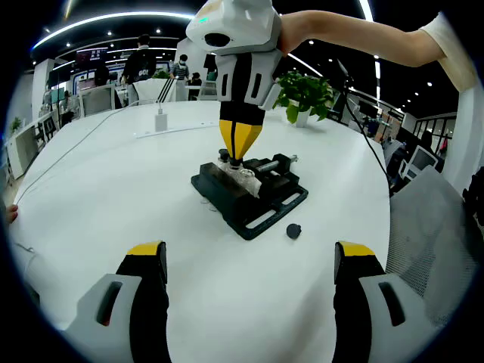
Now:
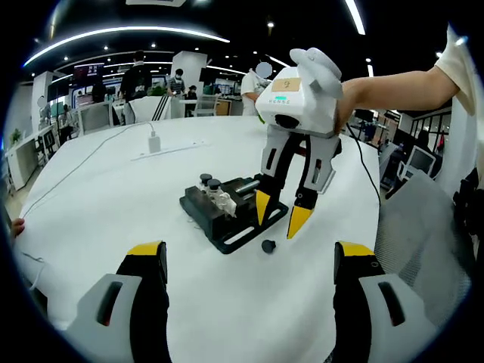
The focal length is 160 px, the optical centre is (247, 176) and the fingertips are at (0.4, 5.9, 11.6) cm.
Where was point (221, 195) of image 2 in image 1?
[244, 172]
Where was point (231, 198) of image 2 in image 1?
[255, 176]
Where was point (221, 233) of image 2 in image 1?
[241, 216]
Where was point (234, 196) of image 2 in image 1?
[257, 174]
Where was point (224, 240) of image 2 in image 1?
[245, 224]
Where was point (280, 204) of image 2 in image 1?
[300, 188]
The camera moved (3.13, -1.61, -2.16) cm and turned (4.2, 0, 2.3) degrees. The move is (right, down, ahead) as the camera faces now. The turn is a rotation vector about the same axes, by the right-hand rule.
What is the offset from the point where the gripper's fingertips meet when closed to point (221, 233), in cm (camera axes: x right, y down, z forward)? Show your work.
Same point in image 1: (241, 216)
Lens distortion: too large to triangulate
Depth ≈ 20.7 cm
Right of the camera ≈ -3.6 cm
Down from the camera ≈ 7.8 cm
From the fingertips = (right, down, depth) − fingertips = (-3.6, 7.8, 20.7) − (0.4, 5.9, 11.6) = (-4.0, 1.9, 9.1) cm
Is that point where the fingertips would close? no
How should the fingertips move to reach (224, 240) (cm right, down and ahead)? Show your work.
Same point in image 1: (245, 224)
Lens distortion: too large to triangulate
Depth ≈ 20.7 cm
Right of the camera ≈ -3.2 cm
Down from the camera ≈ 8.9 cm
From the fingertips = (right, down, depth) − fingertips = (-3.2, 8.9, 20.7) − (0.4, 5.9, 11.6) = (-3.6, 3.0, 9.1) cm
Is that point where the fingertips would close? no
